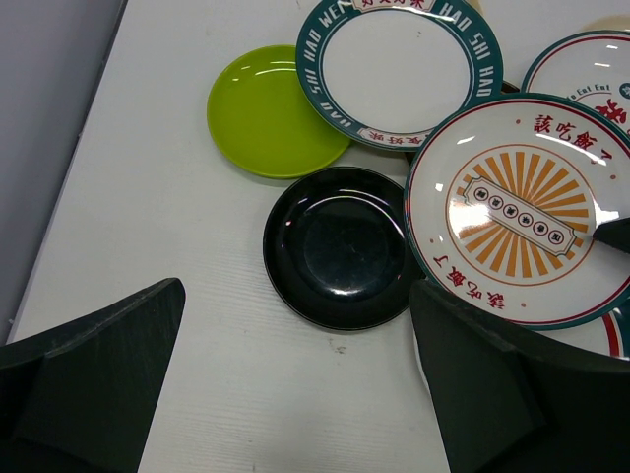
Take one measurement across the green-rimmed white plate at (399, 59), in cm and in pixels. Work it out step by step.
Real size ~ 19.3 cm
Edge pixels: (298, 75), (502, 75)
Size in the image = 502 - 298 = 204 px
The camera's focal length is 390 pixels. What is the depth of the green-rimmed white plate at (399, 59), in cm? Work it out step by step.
Distance = focal length * real size / size in the image = 390 * 19.3 / 204 = 36.9 cm
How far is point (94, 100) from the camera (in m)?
0.405
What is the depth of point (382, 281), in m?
0.342
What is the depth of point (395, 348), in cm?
33.5
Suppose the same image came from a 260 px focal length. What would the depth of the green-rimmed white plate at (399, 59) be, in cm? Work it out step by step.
Distance = focal length * real size / size in the image = 260 * 19.3 / 204 = 24.6 cm
